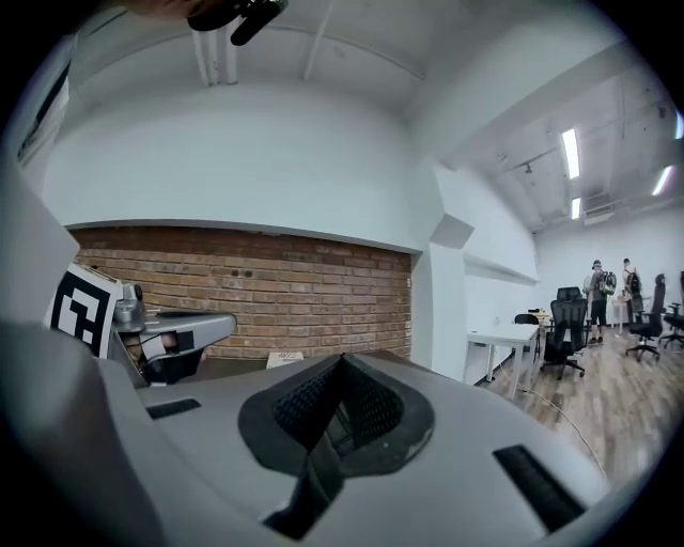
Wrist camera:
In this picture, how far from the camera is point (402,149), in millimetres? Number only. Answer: 1144
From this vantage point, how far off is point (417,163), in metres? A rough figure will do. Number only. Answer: 1.16
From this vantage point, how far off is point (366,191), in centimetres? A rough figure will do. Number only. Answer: 93
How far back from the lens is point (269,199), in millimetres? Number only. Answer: 716
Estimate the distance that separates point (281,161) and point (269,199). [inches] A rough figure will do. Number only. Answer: 10
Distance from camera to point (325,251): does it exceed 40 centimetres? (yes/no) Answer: Yes
